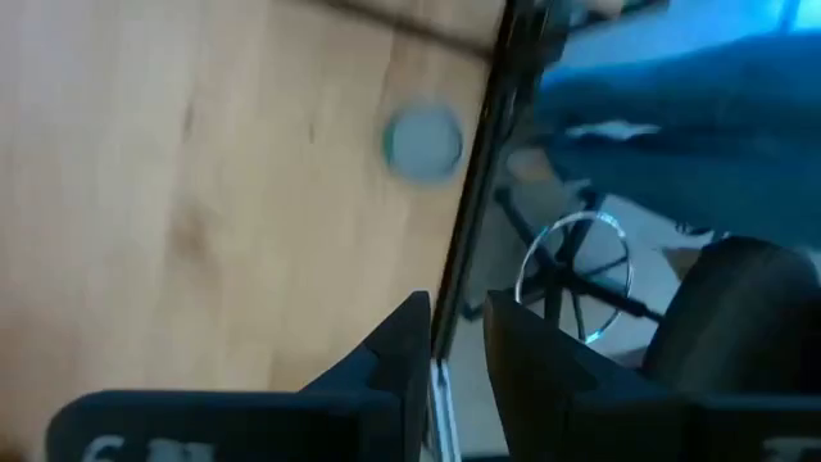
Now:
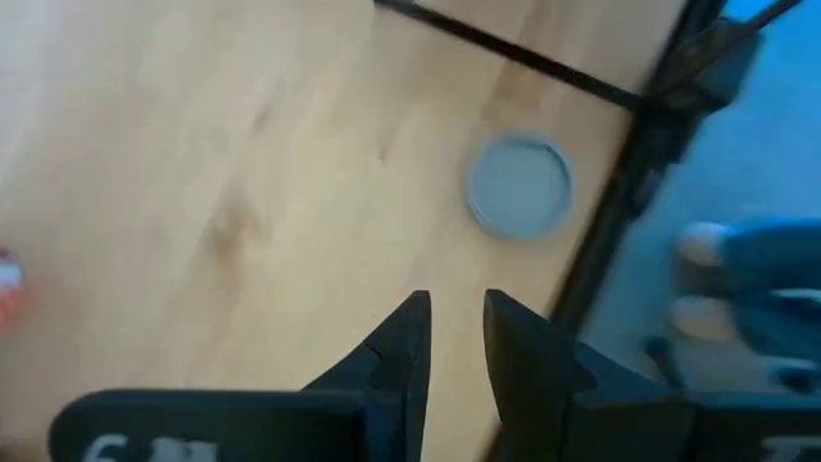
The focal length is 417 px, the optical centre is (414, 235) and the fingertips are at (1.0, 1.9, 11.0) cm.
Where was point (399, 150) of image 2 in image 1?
[324, 128]
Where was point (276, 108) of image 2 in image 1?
[199, 108]
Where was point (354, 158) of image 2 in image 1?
[287, 143]
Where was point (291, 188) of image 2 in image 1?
[237, 180]
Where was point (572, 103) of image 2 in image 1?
[447, 62]
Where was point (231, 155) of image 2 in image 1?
[169, 162]
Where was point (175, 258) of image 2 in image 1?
[146, 267]
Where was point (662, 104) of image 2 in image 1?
[513, 63]
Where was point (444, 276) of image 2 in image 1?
[378, 231]
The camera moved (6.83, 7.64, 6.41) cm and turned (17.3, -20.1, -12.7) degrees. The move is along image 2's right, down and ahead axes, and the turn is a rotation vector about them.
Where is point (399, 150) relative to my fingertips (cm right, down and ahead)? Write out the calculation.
Same point in image 1: (324, 128)
Lens distortion: small
Corrected for the turn = (324, 128) rotated by (-17.3, 20.1, 12.7) degrees = (483, 256)
Shift in y = 256 − 150 = 106 px
Pixels from centre = 256 − 235 = 21 px
Depth = (focal length × move down − pixels from centre × move ahead) / shift = (417 × 7.64 − 21 × 6.41) / 106 = (3185.88 − 134.61) / 106 = 3051.27 / 106 = 28.8 cm
Right of the camera = (x − centre x) × depth / focal length = (399 − 414) × 28.8 / 417 = -1.0 cm
Down from the camera = (y − centre y) × depth / focal length = (150 − 235) × 28.8 / 417 = -5.9 cm
From the fingertips = (right, down, depth) − fingertips = (-1.0, -5.9, 28.8) − (1.0, 1.9, 11.0) = (-2.0, -7.8, 17.8) cm
Between the fingers? no
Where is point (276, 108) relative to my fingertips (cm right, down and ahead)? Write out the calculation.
Same point in image 1: (199, 108)
Lens distortion: small
Corrected for the turn = (199, 108) rotated by (-17.3, 20.1, 12.7) degrees = (382, 221)
Shift in y = 221 − 108 = 113 px
Pixels from centre = 221 − 235 = -14 px
Depth = (focal length × move down − pixels from centre × move ahead) / shift = (417 × 7.64 − (-14) × 6.41) / 113 = (3185.88 − (-89.74)) / 113 = 3275.62 / 113 = 29.0 cm
Right of the camera = (x − centre x) × depth / focal length = (276 − 414) × 29.0 / 417 = -9.6 cm
Down from the camera = (y − centre y) × depth / focal length = (108 − 235) × 29.0 / 417 = -8.8 cm
From the fingertips = (right, down, depth) − fingertips = (-9.6, -8.8, 29.0) − (1.0, 1.9, 11.0) = (-10.6, -10.7, 18.0) cm
Between the fingers? no
